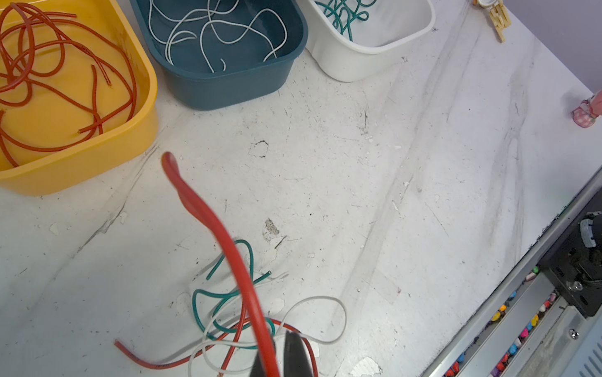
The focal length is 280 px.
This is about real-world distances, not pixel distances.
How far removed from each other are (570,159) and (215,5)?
1.770 feet

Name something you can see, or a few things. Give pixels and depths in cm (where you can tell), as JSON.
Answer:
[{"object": "bench", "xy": [429, 188], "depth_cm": 35.1}, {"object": "white tray", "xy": [400, 44], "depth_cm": 33.1}, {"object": "red cable", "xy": [230, 246]}]

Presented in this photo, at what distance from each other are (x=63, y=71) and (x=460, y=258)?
0.473 metres

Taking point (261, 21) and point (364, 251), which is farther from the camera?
point (261, 21)

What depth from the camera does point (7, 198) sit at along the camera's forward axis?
23.1cm

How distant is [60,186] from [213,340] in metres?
0.185

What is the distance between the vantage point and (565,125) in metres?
0.459

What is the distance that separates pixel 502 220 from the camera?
0.362 m

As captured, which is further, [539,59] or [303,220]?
[539,59]

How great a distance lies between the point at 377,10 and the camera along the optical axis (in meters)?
0.427

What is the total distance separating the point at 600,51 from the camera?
0.532 metres

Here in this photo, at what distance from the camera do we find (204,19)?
353mm

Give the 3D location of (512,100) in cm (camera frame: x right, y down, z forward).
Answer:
(31.9, -12.4, 44.9)

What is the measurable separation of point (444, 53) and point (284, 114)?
29.0 cm

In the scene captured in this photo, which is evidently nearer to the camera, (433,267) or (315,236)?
(315,236)

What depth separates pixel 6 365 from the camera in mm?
194

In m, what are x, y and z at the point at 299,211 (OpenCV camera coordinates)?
(-0.003, 0.023, 0.297)

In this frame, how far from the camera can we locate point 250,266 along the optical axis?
0.265 m
